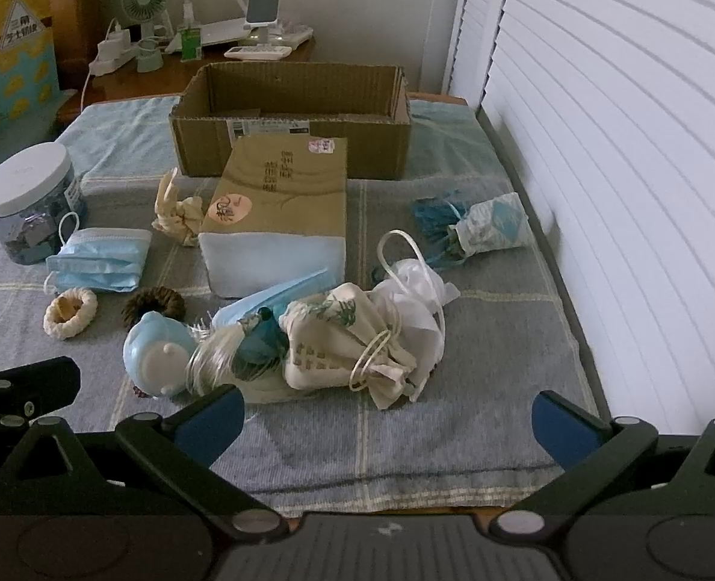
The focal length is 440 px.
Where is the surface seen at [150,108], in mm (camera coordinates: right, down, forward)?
(-287, -247, 531)

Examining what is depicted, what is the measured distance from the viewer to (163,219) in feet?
1.070

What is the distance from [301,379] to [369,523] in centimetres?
18.5

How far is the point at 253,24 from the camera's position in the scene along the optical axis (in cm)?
75.3

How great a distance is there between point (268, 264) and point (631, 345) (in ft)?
0.796

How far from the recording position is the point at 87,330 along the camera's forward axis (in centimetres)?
28.6

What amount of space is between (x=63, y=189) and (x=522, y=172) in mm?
456

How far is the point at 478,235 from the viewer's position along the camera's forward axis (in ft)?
1.079

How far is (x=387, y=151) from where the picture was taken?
0.397m

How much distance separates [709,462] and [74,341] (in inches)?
13.74

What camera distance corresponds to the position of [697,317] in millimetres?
186

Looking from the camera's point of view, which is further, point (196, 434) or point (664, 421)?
point (664, 421)

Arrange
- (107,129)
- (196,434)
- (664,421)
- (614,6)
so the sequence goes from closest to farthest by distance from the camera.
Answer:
(196,434)
(664,421)
(614,6)
(107,129)

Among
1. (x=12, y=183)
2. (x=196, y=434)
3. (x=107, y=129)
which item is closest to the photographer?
(x=196, y=434)

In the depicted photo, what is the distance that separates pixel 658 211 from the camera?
224mm

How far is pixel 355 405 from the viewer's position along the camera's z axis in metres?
0.260

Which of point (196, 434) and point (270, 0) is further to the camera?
point (270, 0)

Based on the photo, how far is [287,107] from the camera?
489mm

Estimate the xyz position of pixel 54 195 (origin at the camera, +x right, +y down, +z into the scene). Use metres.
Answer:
(-0.261, -0.080, 0.314)

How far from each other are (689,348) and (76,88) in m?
1.148

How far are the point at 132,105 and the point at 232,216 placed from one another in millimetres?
412

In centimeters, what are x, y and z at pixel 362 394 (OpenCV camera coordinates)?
(0.3, 6.3, 26.5)

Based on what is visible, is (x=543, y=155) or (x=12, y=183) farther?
(x=543, y=155)
